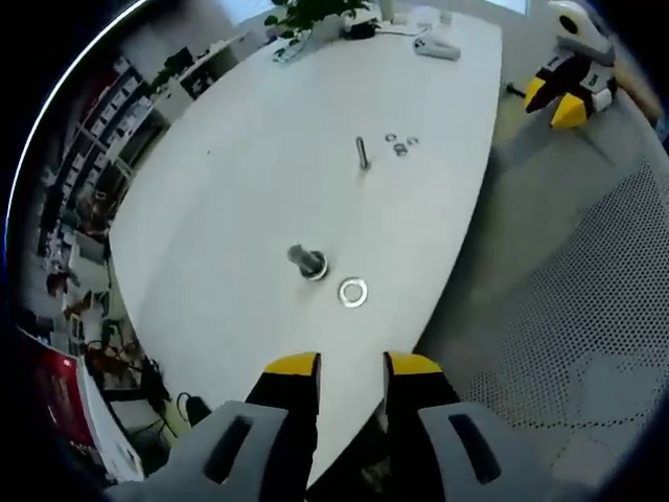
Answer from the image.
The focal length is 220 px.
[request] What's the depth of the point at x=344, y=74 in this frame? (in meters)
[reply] About 0.437 m.
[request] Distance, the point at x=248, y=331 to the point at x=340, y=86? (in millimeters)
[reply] Just about 545 mm.
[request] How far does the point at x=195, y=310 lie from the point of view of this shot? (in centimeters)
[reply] Around 31.2 cm.
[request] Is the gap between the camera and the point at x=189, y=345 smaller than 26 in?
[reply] Yes.
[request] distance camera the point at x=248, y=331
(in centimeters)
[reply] About 28.2 cm from the camera.
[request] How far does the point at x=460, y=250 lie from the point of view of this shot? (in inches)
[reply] I'd say 10.1 in.
